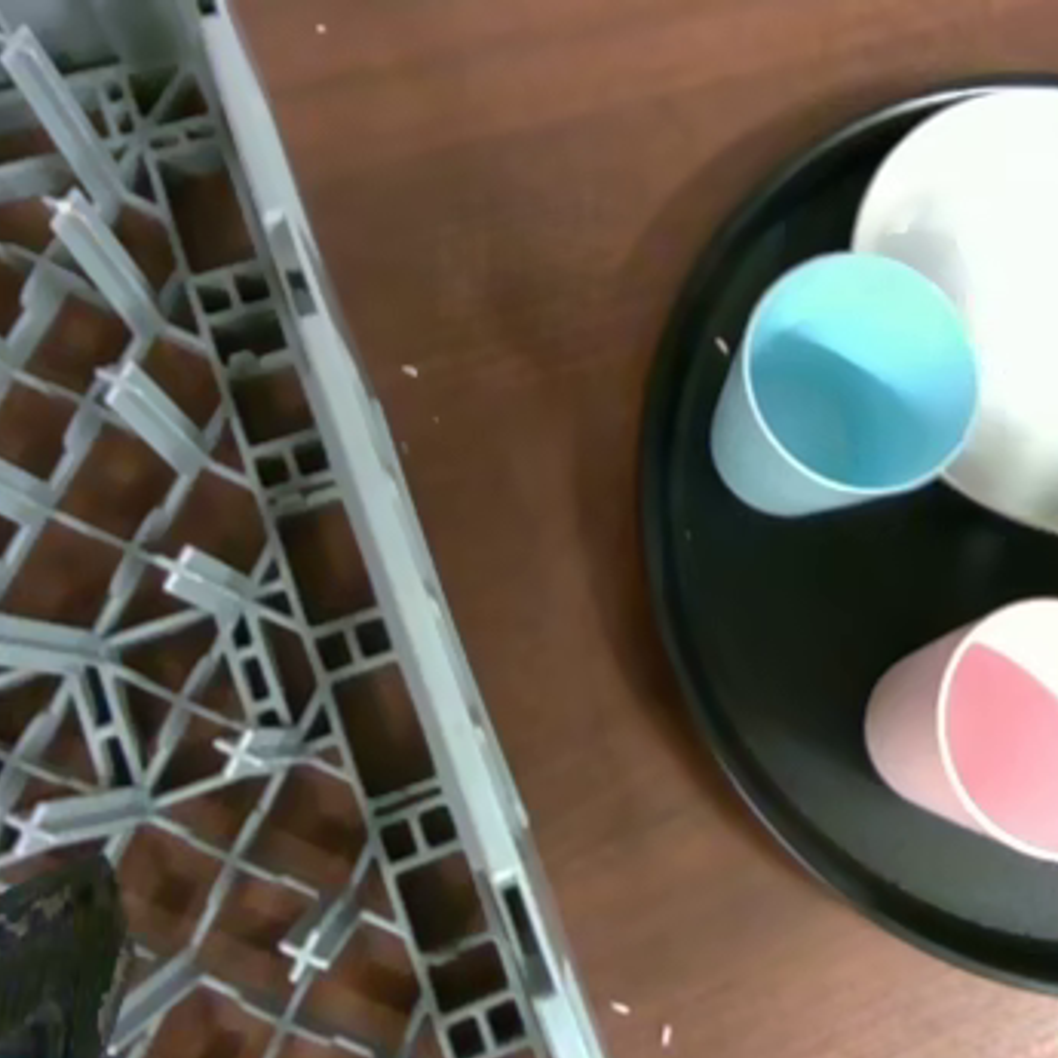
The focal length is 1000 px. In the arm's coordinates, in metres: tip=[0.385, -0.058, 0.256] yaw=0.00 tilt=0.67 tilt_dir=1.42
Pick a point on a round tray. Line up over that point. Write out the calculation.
Round tray: at (808, 599)
Where the gripper would land: (523, 802)
Offset right in the picture ~ 0.107 m
Offset up in the picture ~ 0.075 m
Picture right, in the arm's axes = (cos(yaw), sin(yaw)) = (cos(0.00), sin(0.00)) = (1.000, 0.000)
Picture up, in the arm's axes = (-sin(yaw), cos(yaw)) = (0.000, 1.000)
Move = offset right * picture right + offset up * picture up = 0.107 * (1.000, 0.000) + 0.075 * (0.000, 1.000) = (0.107, 0.075) m
New position = tip + move = (0.385, -0.058) + (0.107, 0.075) = (0.492, 0.017) m
Length of the move = sqrt(0.107**2 + 0.075**2) = 0.131 m
Lined up to begin with (within 0.02 m)? 0.131 >= 0.02, so no
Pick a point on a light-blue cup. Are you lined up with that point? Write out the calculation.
Light-blue cup: at (854, 384)
Where the gripper would land: (523, 802)
Offset right in the picture ~ 0.113 m
Offset up in the picture ~ 0.146 m
Picture right, in the arm's axes = (cos(yaw), sin(yaw)) = (cos(0.00), sin(0.00)) = (1.000, 0.000)
Picture up, in the arm's axes = (-sin(yaw), cos(yaw)) = (0.000, 1.000)
Move = offset right * picture right + offset up * picture up = 0.113 * (1.000, 0.000) + 0.146 * (0.000, 1.000) = (0.113, 0.146) m
New position = tip + move = (0.385, -0.058) + (0.113, 0.146) = (0.498, 0.088) m
Length of the move = sqrt(0.113**2 + 0.146**2) = 0.185 m
Lined up (within 0.02 m)? 0.185 >= 0.02, so no
